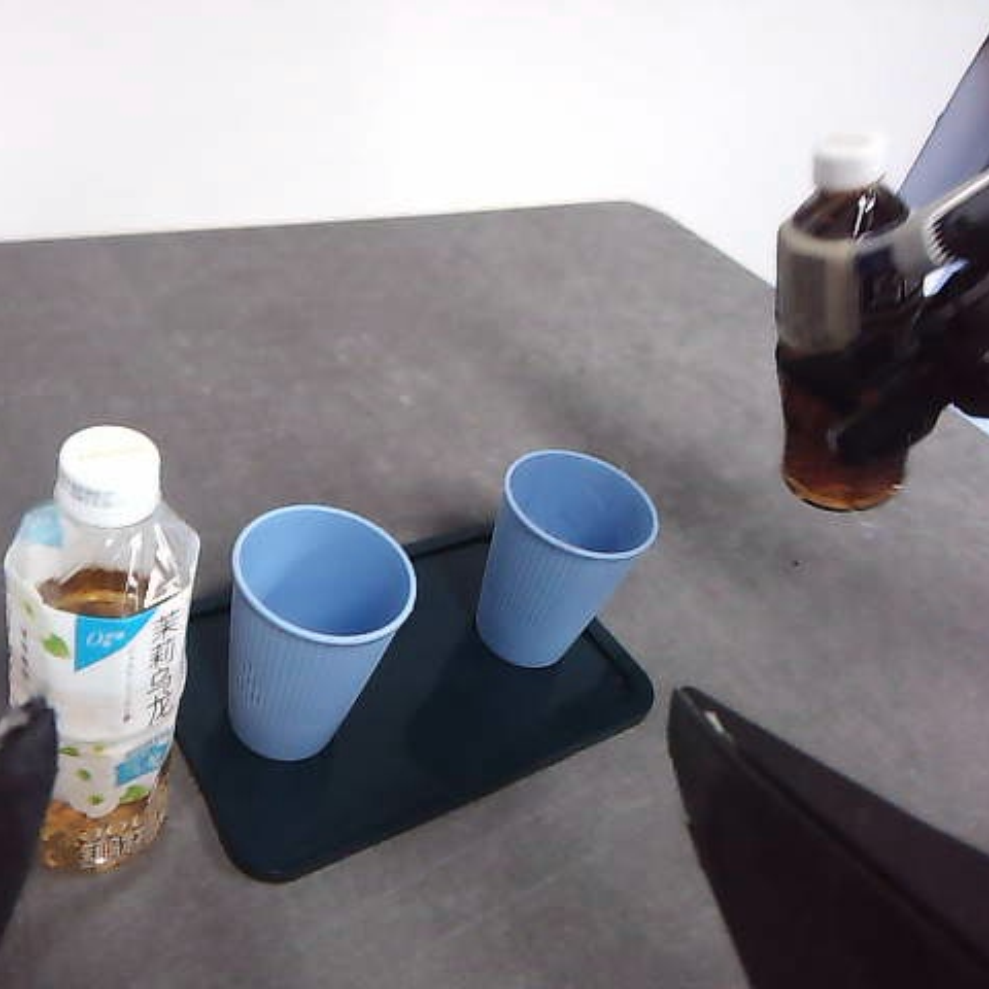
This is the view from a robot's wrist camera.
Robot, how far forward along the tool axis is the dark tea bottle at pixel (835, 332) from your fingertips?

13.5 inches

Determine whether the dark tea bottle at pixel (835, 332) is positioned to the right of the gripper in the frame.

yes

